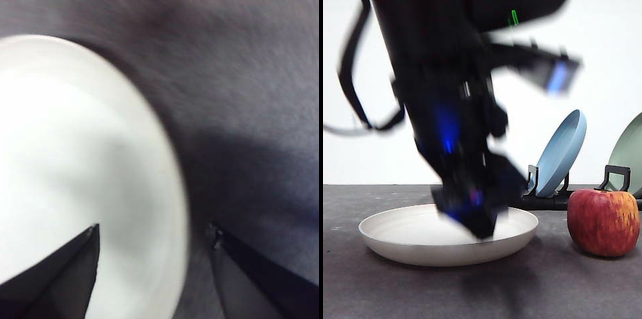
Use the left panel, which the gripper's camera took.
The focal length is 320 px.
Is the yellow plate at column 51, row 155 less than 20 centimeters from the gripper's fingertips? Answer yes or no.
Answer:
yes
